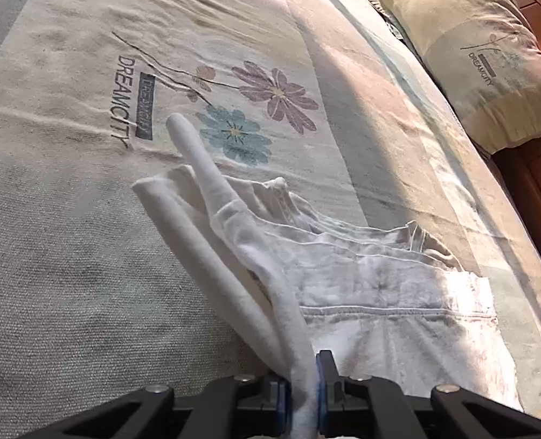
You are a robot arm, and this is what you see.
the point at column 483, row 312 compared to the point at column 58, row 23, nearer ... The point at column 58, row 23.
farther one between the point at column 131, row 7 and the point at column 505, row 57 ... The point at column 505, row 57.
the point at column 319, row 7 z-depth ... 71.6 cm.
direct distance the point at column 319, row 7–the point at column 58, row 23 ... 58.0 cm.
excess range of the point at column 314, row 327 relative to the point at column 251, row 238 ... 9.0 cm.
